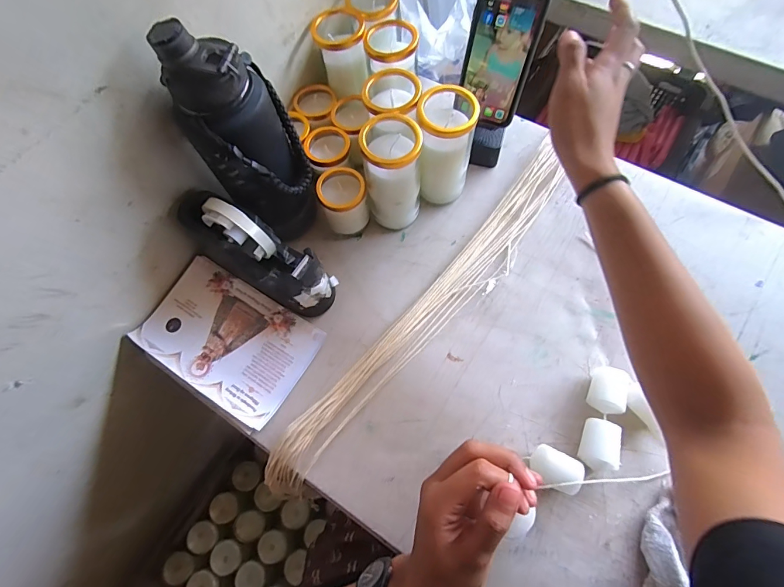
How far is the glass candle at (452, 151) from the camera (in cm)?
49.7
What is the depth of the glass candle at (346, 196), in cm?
51.5
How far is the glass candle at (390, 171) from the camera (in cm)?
48.7
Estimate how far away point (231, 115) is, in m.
0.384
